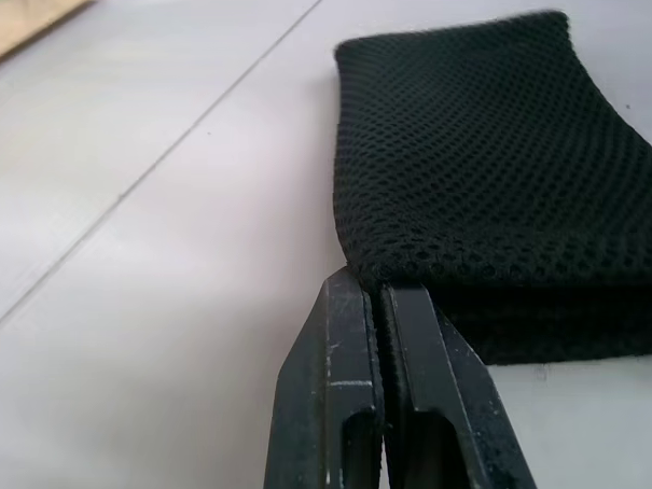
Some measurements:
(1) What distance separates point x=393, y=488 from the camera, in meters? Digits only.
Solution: 0.064
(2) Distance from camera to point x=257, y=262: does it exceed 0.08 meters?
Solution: yes
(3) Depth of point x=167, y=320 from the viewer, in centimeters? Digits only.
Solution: 12.0
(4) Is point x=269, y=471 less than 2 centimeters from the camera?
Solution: no
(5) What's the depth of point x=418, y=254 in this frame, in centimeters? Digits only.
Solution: 8.6
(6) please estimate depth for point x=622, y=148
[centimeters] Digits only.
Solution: 12.6
